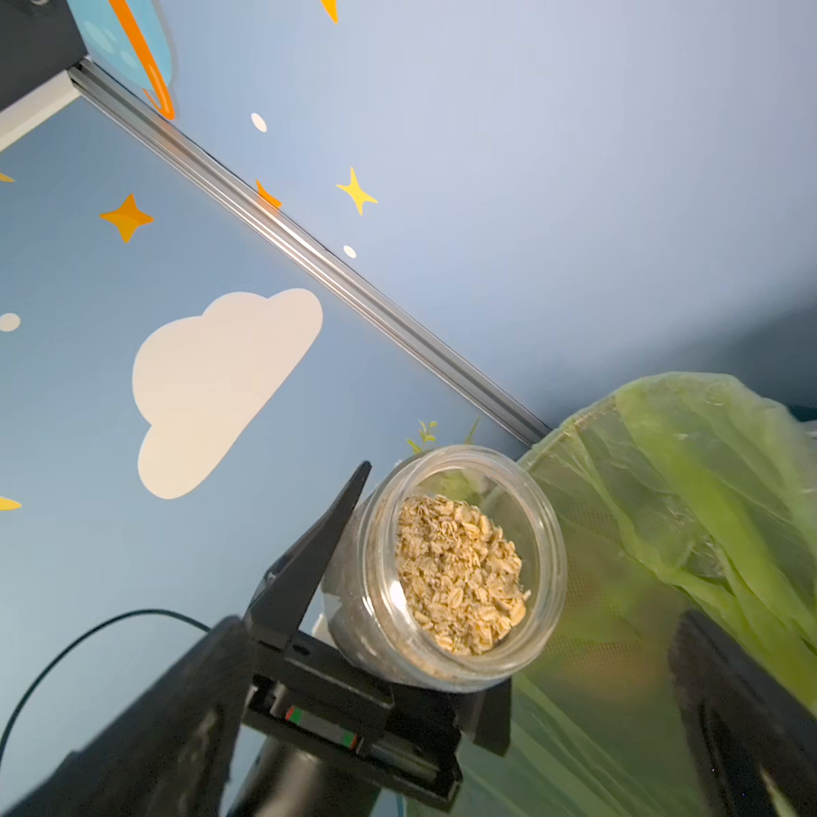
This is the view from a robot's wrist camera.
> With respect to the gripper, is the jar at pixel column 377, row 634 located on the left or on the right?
Left
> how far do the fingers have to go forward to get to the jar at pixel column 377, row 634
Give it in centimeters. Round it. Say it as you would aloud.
Four centimetres
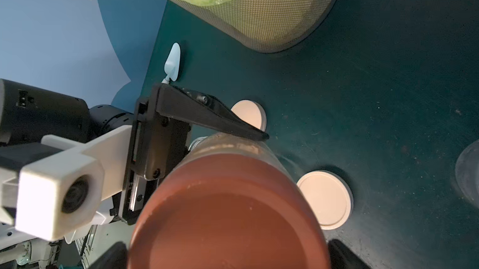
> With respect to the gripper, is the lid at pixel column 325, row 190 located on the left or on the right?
Right
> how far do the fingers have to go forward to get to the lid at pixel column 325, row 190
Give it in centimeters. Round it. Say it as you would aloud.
Nineteen centimetres
